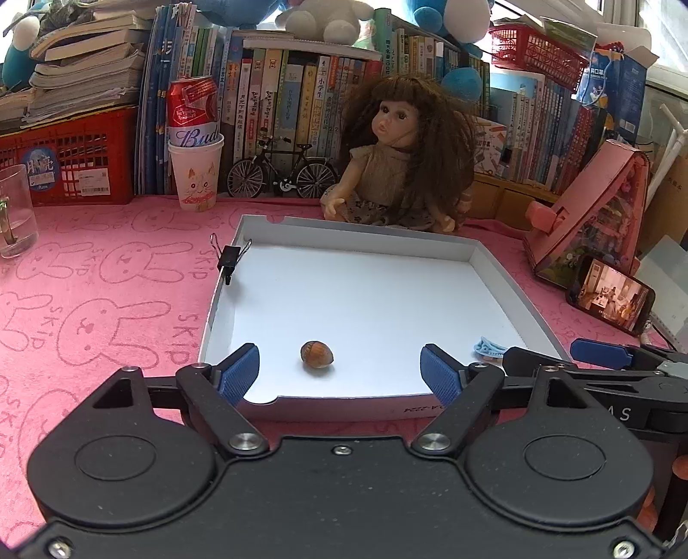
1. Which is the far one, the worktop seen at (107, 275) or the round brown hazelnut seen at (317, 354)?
the worktop
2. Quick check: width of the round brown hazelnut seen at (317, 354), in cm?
about 2.3 cm
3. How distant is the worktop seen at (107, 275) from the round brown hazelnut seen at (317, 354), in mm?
about 232 mm
